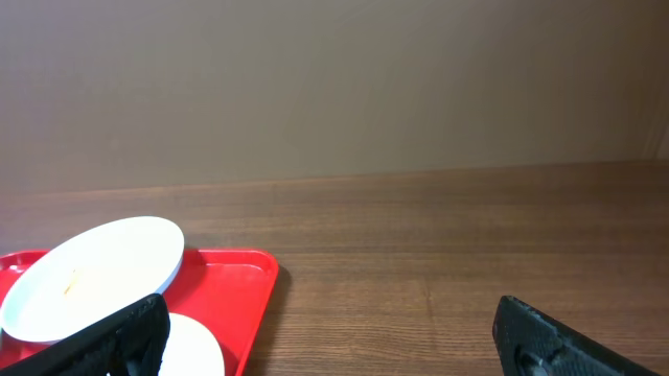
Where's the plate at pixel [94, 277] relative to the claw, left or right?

left

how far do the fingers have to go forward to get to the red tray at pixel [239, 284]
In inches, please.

9.0 in

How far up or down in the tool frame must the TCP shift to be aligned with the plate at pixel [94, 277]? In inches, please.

7.6 in down

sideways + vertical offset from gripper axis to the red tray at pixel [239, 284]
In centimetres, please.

10.4 cm left; 18.7 cm down

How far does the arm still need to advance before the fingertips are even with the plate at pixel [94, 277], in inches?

9.7 in

